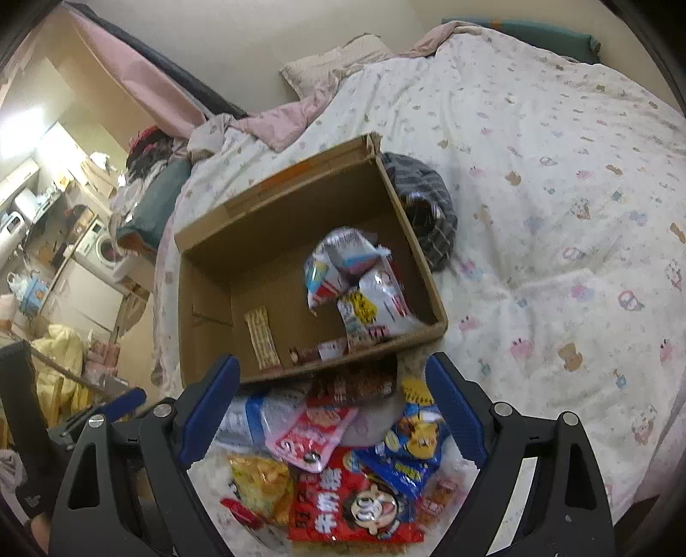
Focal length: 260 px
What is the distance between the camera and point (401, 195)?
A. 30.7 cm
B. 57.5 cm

A

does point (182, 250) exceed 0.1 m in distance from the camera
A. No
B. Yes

B

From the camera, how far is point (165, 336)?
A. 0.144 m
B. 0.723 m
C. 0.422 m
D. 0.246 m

C

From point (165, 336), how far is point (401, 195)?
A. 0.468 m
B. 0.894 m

A

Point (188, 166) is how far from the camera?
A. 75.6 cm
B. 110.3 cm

A

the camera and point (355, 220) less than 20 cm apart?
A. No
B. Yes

A

